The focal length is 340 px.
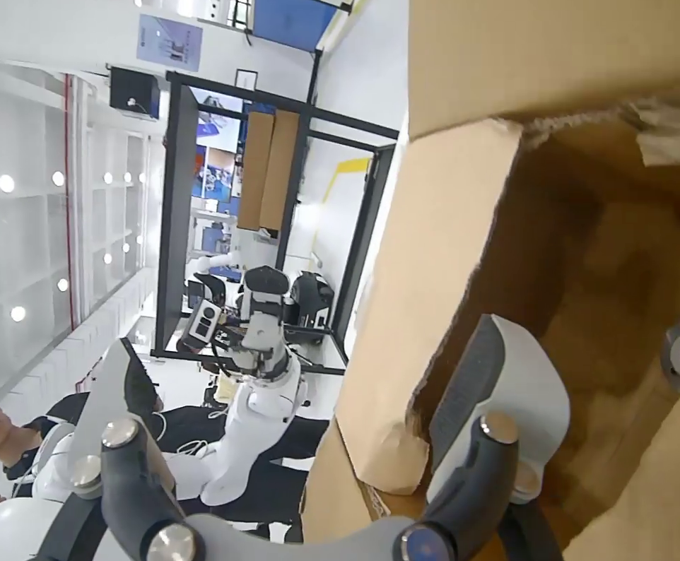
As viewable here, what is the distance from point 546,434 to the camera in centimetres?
7.9

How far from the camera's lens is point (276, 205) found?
971mm

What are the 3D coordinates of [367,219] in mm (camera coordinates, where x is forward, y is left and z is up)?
(1349, -95, 212)

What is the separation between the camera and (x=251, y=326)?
1.454 ft

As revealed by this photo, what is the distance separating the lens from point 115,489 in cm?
6.2

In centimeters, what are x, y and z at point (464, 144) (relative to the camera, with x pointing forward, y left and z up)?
(18.0, -6.1, 6.6)

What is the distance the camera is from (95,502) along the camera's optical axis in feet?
0.23

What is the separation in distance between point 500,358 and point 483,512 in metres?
0.03

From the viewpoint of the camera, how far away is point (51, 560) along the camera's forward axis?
0.06 meters

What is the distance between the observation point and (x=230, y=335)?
48.7 centimetres

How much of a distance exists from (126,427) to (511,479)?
0.09 meters

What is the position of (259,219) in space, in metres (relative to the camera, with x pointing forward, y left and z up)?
(0.977, 0.233, 0.158)

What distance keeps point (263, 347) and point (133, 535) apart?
397mm

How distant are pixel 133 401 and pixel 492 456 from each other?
0.296ft

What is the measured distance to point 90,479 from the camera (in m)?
0.07

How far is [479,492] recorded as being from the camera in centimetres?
6.5
